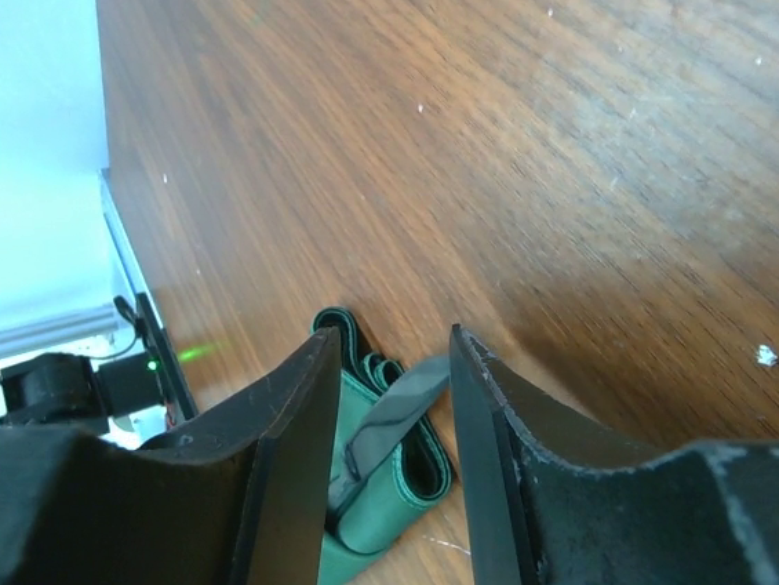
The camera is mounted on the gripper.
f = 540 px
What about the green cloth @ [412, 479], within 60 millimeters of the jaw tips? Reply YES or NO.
NO.
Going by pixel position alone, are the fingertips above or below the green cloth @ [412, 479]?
Above.
